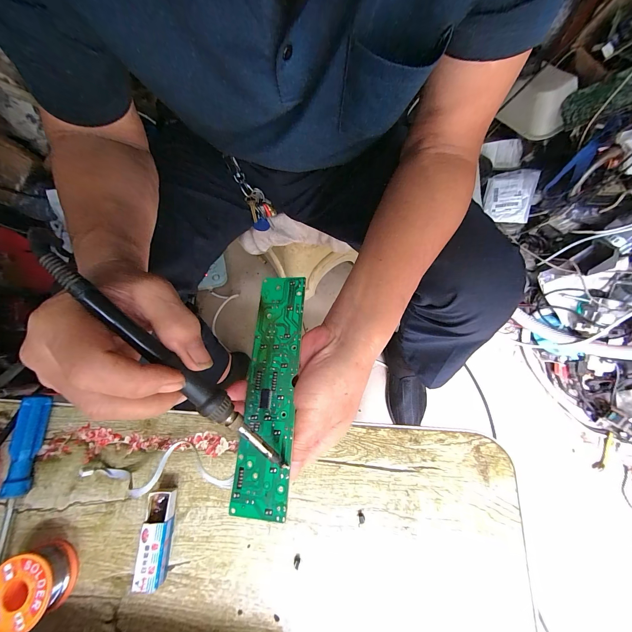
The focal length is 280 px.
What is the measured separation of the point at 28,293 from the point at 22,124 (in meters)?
0.41

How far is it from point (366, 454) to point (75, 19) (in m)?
0.43

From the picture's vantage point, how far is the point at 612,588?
0.62 m

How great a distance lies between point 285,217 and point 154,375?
0.47 metres

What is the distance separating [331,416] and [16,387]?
14.47 inches

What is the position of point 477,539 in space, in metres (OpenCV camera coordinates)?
(0.151, 0.209, 0.259)

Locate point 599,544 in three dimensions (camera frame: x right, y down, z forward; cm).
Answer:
(66.6, 53.5, 65.0)

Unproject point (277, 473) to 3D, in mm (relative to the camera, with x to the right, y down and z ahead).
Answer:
(-30, 125, 219)

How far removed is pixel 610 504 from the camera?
0.67 m

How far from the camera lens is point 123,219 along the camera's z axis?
0.26 metres

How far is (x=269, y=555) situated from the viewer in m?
0.25

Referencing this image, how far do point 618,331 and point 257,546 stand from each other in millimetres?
1006

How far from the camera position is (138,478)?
274 mm

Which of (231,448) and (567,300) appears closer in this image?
(231,448)

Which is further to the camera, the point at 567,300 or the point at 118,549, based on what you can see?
the point at 567,300

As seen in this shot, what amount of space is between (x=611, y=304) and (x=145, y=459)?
1.05 m

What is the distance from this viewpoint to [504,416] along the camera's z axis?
796mm

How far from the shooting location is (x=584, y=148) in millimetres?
676

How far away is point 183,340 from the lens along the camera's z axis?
0.590 ft

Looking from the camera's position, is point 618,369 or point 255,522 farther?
point 618,369

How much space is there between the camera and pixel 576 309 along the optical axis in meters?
0.76
